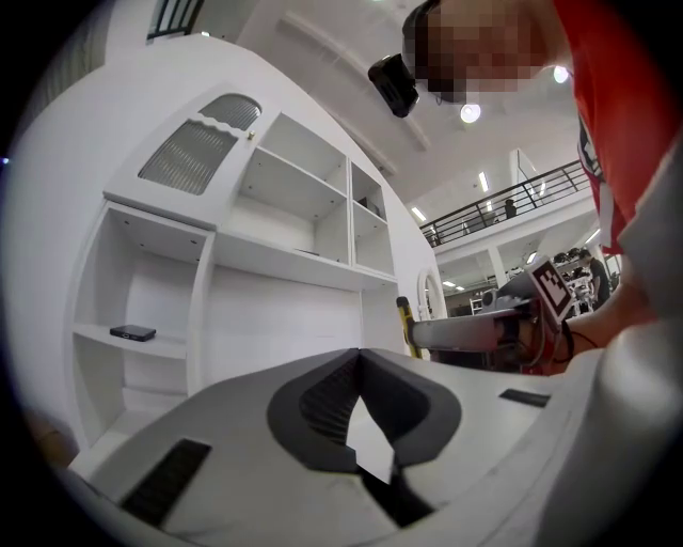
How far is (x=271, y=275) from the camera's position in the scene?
55.2 centimetres

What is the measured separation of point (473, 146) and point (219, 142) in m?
5.468

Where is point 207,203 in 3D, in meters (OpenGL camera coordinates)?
(-0.284, 0.138, -0.258)

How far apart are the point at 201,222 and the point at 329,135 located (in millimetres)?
1316

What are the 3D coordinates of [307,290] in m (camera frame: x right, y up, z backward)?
(-0.154, -0.080, -0.647)

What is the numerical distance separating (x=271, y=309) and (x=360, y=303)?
44.7cm

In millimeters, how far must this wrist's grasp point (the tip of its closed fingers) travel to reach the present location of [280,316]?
510

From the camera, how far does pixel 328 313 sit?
68.3 cm

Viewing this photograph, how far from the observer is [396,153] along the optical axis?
386.0cm

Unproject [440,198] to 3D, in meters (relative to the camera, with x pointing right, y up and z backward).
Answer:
(2.915, 2.231, -4.300)

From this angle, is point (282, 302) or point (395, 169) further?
point (395, 169)

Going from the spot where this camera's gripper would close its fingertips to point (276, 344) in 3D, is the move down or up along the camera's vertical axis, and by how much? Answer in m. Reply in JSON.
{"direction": "down", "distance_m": 0.206}

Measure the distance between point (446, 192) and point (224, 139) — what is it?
17.927ft

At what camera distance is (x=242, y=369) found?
41.0 centimetres

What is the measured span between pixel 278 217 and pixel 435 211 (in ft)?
17.909

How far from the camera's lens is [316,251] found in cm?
69.1

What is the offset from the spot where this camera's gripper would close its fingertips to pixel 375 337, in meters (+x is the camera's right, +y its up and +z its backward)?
(0.130, -0.258, -0.603)

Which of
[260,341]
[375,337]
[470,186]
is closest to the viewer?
[260,341]

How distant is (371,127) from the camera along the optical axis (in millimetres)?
3201

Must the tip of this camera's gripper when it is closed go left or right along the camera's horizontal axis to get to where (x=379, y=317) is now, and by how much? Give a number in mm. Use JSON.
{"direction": "right", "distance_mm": 148}

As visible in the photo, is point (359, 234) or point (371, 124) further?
point (371, 124)

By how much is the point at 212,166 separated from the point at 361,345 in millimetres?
873

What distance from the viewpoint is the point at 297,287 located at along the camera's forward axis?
619mm

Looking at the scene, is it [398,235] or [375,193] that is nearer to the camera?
[375,193]

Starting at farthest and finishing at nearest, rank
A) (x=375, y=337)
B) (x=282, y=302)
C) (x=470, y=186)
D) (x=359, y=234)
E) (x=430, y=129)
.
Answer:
(x=470, y=186) → (x=430, y=129) → (x=359, y=234) → (x=375, y=337) → (x=282, y=302)

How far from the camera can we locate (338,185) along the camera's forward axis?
26.61 inches

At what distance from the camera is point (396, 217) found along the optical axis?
147.9 centimetres
